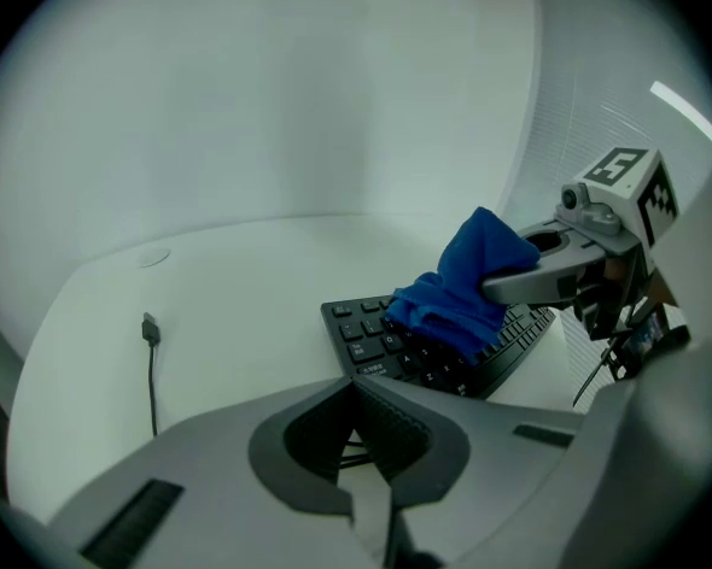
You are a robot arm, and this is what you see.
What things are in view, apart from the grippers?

A keyboard, a blue cloth, a cable with a USB plug and a white table

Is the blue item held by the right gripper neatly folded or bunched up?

Bunched up

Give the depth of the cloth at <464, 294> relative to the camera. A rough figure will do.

5in

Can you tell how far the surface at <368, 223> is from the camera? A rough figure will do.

18in

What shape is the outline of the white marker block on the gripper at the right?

Boxy, like a cube

